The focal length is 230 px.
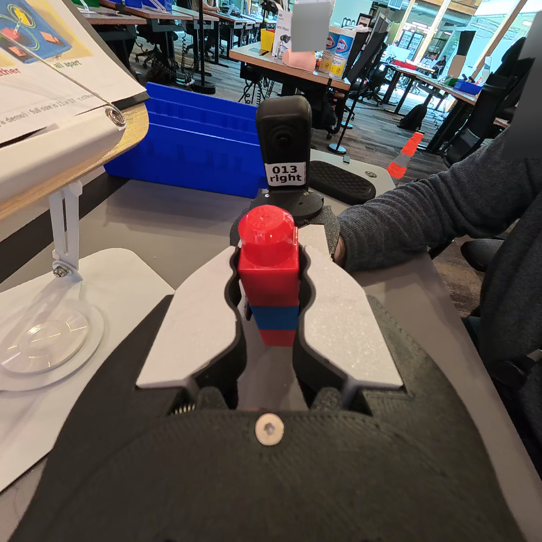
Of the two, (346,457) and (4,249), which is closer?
(346,457)

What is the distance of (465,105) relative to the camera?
2929mm

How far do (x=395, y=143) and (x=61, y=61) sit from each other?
4.438 meters

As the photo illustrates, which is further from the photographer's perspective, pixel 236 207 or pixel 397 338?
pixel 236 207

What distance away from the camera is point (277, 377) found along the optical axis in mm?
233

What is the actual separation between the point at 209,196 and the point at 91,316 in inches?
10.73

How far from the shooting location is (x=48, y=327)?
8.37 inches

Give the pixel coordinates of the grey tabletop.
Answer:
(175, 222)

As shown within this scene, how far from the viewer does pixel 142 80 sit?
10.209 feet

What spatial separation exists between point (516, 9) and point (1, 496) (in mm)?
8096

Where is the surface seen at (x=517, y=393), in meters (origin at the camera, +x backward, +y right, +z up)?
(-0.265, 0.287, -0.142)

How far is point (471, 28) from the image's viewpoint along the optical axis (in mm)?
4715

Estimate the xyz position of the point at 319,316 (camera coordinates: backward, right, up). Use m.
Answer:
(-0.082, 0.017, -0.016)

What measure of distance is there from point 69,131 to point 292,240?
0.444ft

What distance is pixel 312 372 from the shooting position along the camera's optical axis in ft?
0.229

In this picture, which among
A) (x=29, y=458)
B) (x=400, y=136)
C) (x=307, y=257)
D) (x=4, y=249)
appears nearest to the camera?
(x=307, y=257)

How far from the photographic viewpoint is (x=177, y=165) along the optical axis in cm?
38.3

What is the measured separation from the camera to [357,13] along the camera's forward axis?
4755 millimetres
